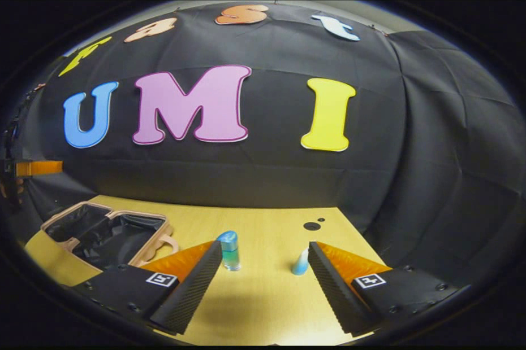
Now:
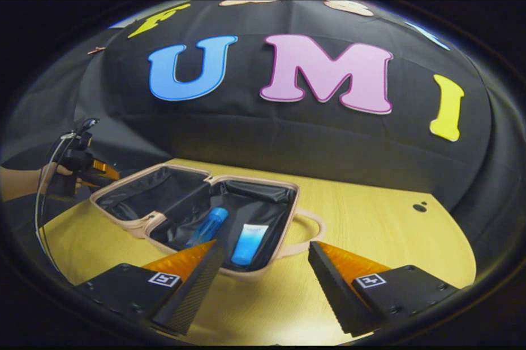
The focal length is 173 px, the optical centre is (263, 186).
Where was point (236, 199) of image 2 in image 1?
[131, 229]
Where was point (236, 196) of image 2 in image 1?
[132, 226]
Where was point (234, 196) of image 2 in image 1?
[131, 226]
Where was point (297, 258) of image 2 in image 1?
hidden
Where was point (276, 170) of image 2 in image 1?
[169, 197]
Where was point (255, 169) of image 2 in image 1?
[155, 198]
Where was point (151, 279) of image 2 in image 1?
on the gripper
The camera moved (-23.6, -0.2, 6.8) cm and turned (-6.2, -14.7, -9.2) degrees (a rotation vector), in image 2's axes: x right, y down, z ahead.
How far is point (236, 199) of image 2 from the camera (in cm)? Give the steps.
Same point in image 1: (131, 229)
Lens distortion: too large to triangulate
Estimated depth ≈ 41.7 cm
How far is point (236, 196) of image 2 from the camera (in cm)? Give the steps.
Same point in image 1: (132, 226)
Lens distortion: too large to triangulate
Estimated depth ≈ 42.6 cm
